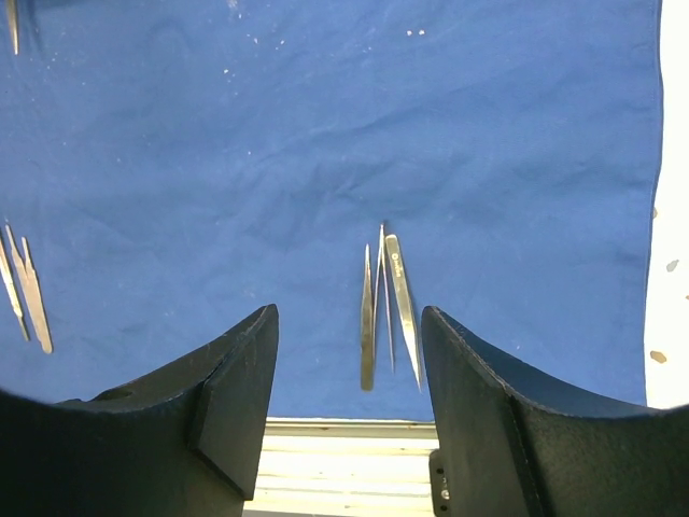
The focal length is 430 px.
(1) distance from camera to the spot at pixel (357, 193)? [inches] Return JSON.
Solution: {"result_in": 12.9}
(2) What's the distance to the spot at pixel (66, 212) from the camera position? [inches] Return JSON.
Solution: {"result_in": 15.4}
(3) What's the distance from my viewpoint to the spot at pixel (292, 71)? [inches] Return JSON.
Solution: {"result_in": 12.5}
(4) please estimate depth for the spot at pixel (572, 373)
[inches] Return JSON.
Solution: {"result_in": 13.0}
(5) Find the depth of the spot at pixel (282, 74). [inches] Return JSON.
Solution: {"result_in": 12.6}
